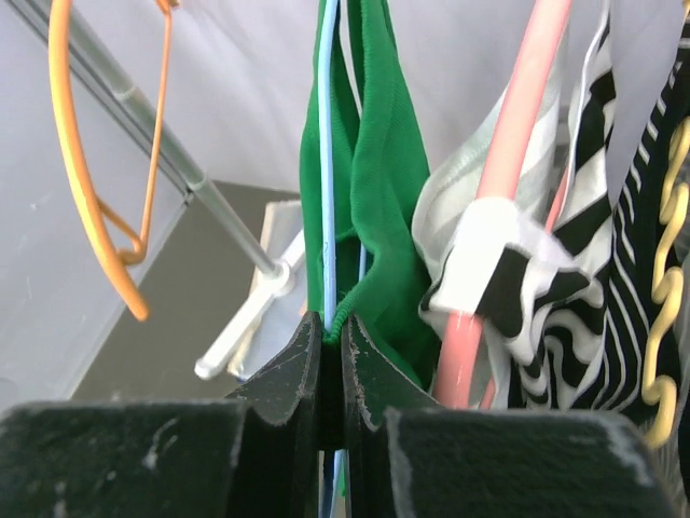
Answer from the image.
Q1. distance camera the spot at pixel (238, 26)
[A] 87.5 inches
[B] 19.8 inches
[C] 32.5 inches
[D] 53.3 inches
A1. B

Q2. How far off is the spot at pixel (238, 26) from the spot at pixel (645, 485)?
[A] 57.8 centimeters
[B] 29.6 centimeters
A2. A

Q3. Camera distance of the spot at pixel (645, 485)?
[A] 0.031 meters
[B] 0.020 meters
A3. A

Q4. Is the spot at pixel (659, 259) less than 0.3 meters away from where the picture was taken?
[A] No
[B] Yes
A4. B

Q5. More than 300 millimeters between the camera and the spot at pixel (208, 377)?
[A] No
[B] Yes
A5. B

